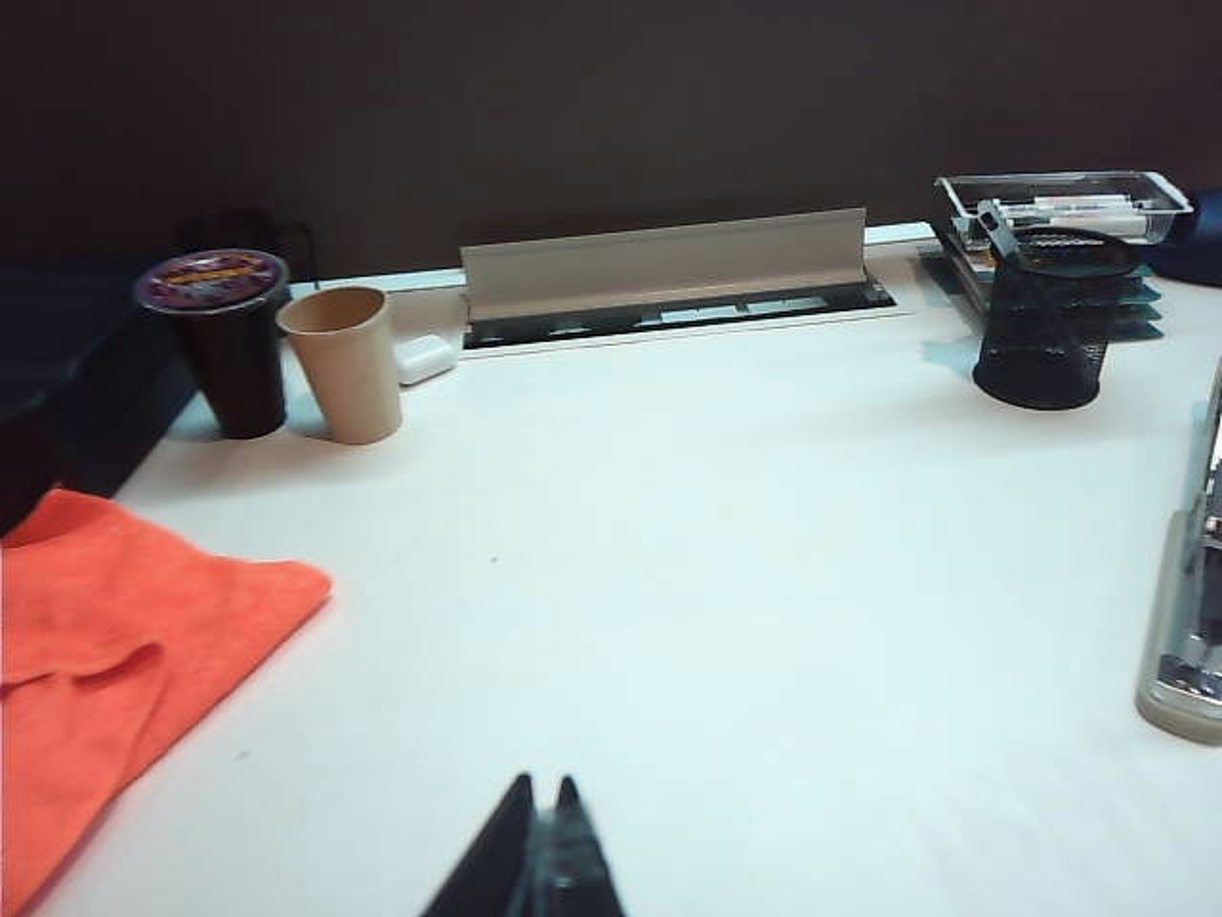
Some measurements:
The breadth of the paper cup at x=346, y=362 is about 6.1 centimetres.
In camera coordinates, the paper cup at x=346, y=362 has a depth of 57.5 centimetres.
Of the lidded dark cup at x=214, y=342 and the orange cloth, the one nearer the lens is the orange cloth.
